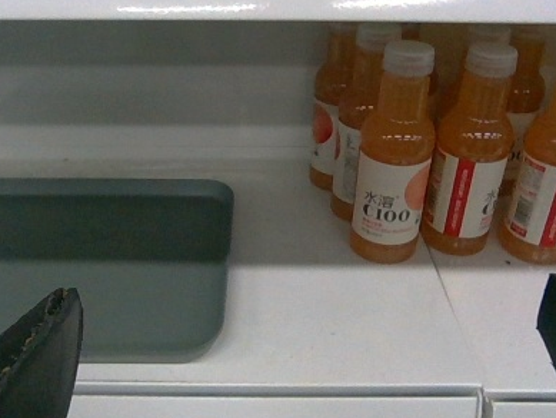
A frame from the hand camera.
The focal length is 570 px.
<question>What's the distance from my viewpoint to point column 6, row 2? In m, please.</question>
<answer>0.248 m.</answer>
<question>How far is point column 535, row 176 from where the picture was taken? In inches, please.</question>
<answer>19.6 in.</answer>
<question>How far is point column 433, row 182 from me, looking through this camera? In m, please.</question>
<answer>0.521 m.</answer>
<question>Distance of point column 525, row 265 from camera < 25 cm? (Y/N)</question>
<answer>N.</answer>
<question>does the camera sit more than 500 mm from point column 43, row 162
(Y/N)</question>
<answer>Y.</answer>
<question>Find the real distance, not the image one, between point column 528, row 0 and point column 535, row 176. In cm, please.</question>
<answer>26.2 cm.</answer>
